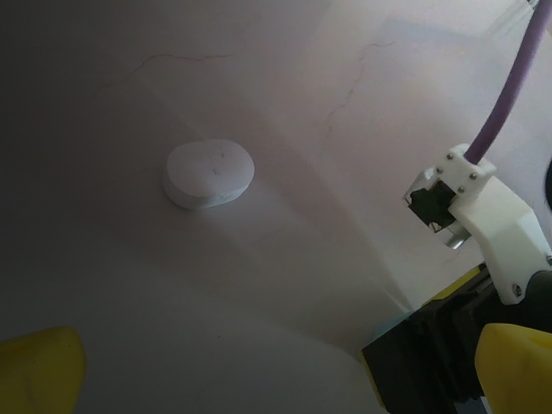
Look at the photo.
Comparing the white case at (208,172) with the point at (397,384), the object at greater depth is the white case at (208,172).
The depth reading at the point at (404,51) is 46 cm.
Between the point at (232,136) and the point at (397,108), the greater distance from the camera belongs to the point at (397,108).
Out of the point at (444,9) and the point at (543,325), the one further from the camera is the point at (444,9).
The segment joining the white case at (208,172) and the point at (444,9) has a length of 50 cm.
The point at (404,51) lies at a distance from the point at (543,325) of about 37 cm.
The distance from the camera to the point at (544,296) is 17 cm.
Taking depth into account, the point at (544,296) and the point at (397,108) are 27 cm apart.
